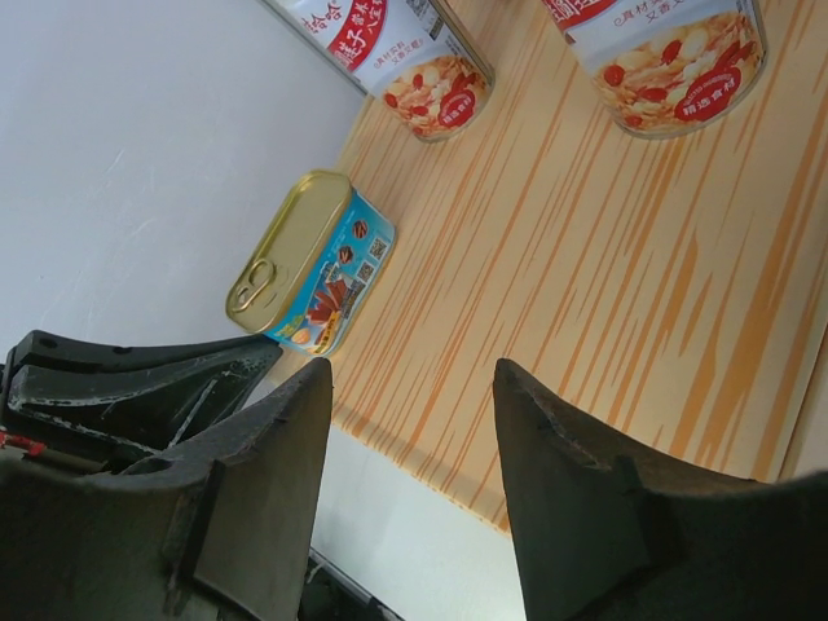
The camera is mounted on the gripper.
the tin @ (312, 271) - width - 0.07 m
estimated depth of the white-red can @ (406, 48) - 0.26 m
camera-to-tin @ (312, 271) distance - 0.27 m
